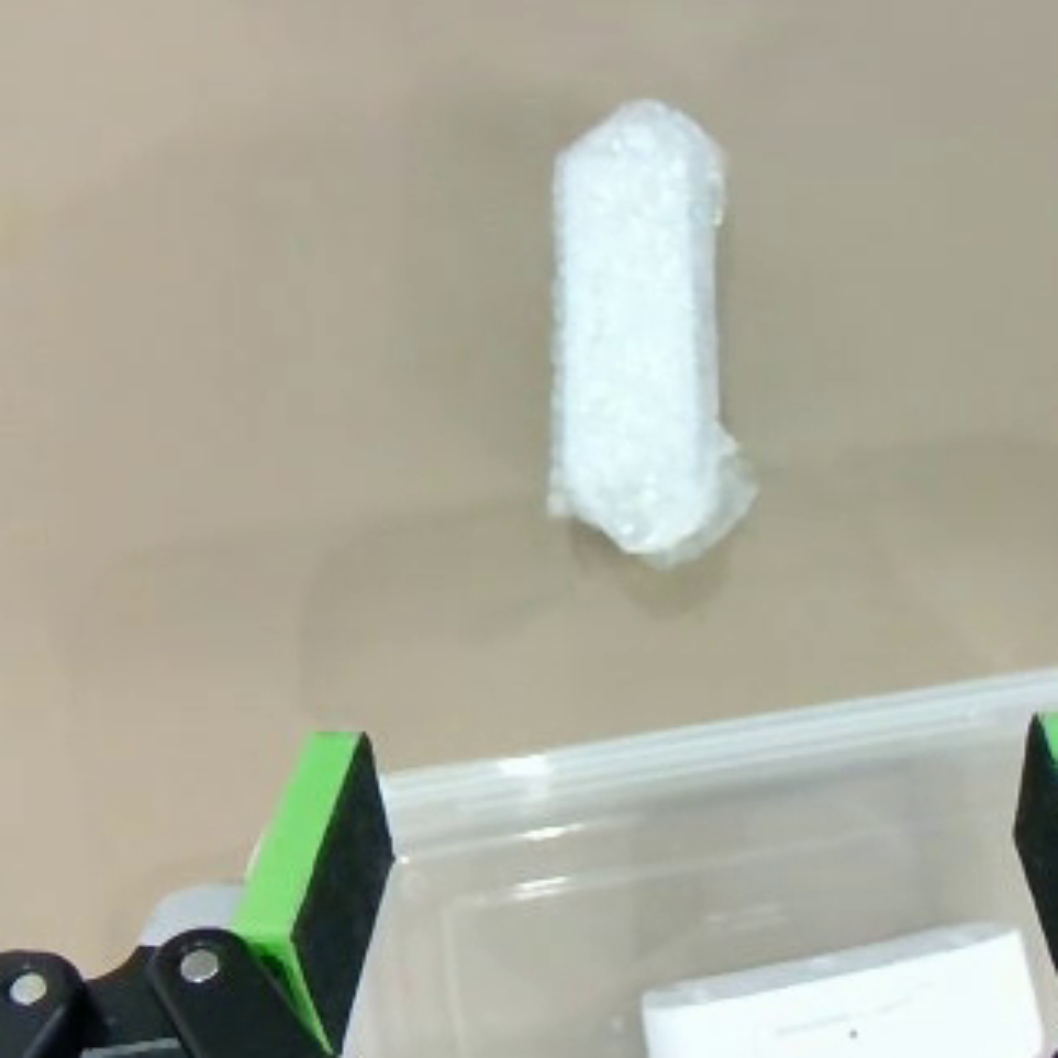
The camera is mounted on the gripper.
[request] Quick one: is the loose wrapped clock at (641, 357) under 0.1 metres wide? True or false?
[reply] True
